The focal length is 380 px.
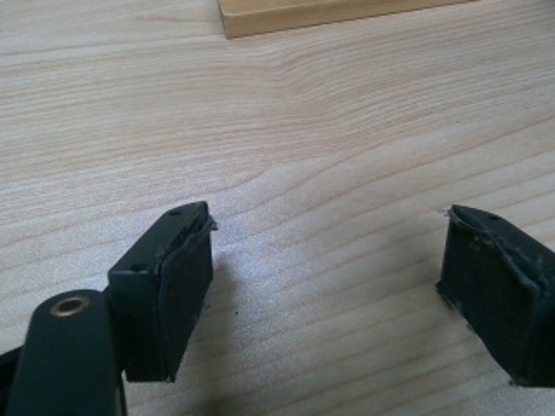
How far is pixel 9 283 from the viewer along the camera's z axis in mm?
109

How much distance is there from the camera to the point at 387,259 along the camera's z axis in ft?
0.359

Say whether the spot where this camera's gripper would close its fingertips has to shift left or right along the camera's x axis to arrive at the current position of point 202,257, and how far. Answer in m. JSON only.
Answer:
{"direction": "left", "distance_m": 0.031}

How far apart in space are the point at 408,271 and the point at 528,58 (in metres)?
0.113

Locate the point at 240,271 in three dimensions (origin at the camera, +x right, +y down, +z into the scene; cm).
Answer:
(-1.1, 1.8, 10.9)

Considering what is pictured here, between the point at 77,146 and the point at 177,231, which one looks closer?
the point at 177,231

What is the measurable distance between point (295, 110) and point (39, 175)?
0.090m

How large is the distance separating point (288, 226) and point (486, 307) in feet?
0.190

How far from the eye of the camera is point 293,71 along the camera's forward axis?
14.9 cm

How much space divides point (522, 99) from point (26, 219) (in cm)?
17.8

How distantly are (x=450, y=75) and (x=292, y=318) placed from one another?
0.114m

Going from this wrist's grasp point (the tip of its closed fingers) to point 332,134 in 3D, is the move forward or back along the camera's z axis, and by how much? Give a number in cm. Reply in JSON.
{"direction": "forward", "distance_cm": 2.0}

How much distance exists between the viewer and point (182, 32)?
0.162 m

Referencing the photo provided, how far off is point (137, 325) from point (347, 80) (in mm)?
118

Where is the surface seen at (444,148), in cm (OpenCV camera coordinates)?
(5.8, -2.1, 12.9)

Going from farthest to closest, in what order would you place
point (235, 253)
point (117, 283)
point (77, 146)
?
1. point (77, 146)
2. point (235, 253)
3. point (117, 283)

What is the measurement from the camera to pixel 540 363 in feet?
0.216

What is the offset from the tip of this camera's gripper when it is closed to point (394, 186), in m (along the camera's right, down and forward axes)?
(0.024, -0.015, 0.009)

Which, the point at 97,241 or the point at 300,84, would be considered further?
the point at 300,84

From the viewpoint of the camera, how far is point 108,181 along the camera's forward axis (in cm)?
12.5

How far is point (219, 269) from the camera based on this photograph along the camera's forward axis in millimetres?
109

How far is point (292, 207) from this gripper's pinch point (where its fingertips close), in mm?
13

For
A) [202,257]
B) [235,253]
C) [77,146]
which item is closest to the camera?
[202,257]

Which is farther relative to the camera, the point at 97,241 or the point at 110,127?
the point at 110,127

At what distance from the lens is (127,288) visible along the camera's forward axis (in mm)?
65

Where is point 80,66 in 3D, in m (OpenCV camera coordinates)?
(-0.078, -0.056, 0.152)

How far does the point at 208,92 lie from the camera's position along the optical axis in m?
0.144
